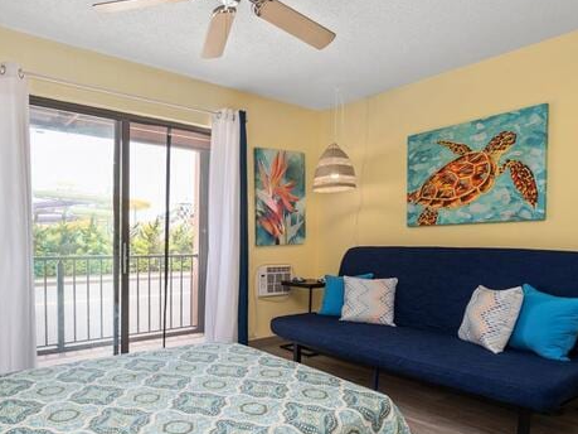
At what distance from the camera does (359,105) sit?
14.5ft

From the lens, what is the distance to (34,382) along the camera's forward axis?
1.80m

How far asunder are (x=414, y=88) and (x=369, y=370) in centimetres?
257

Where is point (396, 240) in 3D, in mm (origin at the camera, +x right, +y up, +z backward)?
(1010, -225, -4022)

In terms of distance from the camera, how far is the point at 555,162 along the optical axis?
306cm

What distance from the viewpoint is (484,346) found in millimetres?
2703

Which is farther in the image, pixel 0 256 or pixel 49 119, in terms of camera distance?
pixel 49 119

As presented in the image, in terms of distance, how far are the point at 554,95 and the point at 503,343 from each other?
1789 mm

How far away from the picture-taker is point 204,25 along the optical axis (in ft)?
9.20

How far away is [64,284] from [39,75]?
1838 millimetres

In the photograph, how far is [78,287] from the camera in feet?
12.7

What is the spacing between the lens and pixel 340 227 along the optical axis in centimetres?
455

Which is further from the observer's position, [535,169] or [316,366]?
[316,366]

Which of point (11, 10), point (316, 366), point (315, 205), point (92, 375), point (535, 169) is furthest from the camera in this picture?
point (315, 205)

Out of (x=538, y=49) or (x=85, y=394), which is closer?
(x=85, y=394)

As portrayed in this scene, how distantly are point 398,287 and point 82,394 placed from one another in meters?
2.62

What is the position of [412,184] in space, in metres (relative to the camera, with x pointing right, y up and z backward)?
(1.11, 0.29, -3.87)

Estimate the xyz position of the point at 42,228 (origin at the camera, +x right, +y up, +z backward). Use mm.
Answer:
(-1965, -95, -3140)

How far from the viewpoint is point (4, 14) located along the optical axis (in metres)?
2.59

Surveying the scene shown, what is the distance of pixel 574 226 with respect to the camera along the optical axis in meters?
2.97

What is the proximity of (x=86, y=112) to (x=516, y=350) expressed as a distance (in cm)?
352

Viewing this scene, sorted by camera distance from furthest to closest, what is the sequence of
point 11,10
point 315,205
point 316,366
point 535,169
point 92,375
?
point 315,205 → point 316,366 → point 535,169 → point 11,10 → point 92,375

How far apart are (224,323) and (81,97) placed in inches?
89.0
